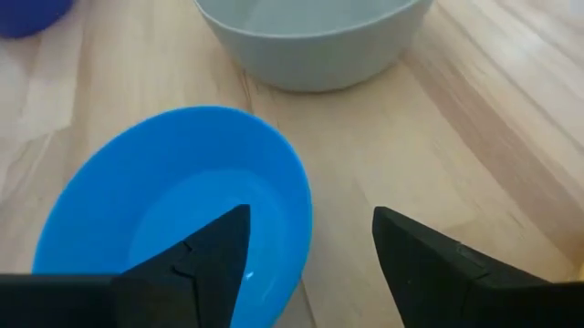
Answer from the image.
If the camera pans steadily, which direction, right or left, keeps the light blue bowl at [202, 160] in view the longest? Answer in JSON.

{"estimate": "left"}

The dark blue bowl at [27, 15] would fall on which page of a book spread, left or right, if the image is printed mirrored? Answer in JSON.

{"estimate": "right"}

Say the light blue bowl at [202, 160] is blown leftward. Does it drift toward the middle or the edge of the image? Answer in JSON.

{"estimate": "the edge"}

